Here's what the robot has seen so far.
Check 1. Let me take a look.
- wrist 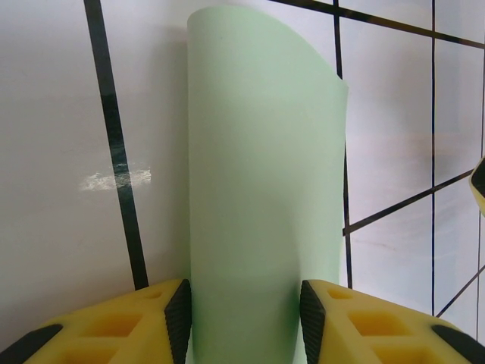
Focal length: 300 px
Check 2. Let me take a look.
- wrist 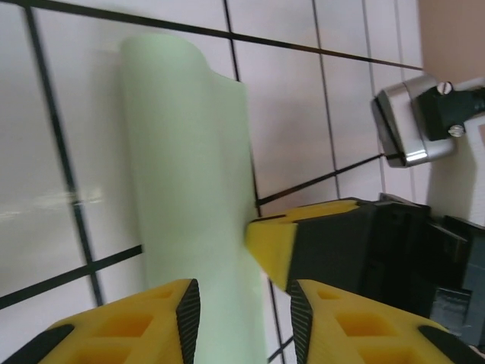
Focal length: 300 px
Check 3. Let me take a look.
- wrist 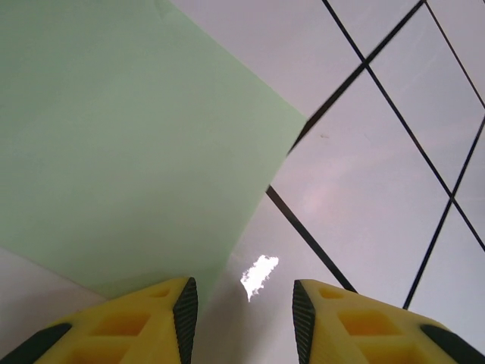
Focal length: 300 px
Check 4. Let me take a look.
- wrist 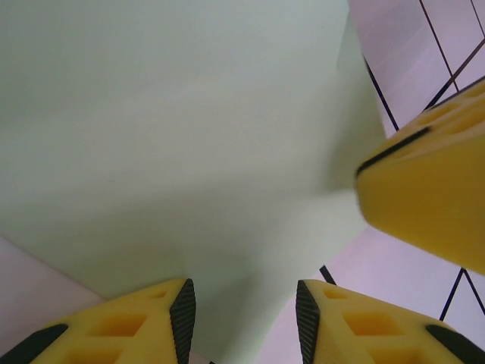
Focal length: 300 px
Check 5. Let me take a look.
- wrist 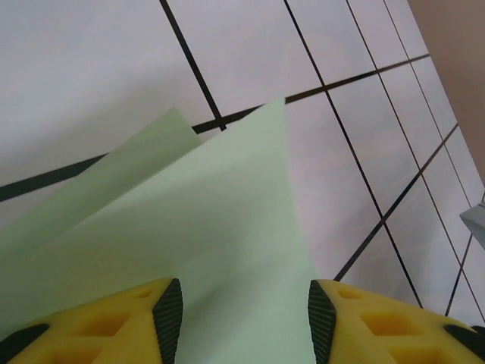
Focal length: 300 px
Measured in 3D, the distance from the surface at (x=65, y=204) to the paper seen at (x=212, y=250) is 5.3 centimeters.
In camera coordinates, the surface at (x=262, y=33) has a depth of 17.2 centimeters.
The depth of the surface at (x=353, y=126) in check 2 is 28.3 centimeters.
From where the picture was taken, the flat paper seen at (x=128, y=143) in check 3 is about 9.6 centimeters away.
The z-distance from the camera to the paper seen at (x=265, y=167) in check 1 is 8.7 centimeters.
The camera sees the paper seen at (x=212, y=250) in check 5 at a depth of 11.6 centimeters.
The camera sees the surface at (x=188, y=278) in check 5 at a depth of 10.8 centimeters.
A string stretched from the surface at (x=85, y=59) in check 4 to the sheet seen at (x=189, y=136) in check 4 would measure 3.9 centimeters.
